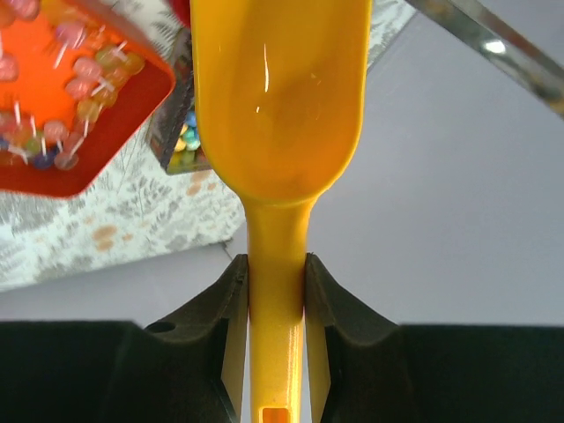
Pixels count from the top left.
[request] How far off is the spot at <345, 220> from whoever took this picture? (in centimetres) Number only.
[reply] 75.1
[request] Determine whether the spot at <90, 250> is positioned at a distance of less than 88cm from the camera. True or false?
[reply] true
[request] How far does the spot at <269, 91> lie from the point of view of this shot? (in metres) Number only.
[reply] 0.116
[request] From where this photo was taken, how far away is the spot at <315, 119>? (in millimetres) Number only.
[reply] 119
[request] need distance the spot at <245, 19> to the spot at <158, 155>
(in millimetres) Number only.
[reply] 359
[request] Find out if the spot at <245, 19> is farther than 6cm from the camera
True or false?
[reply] true
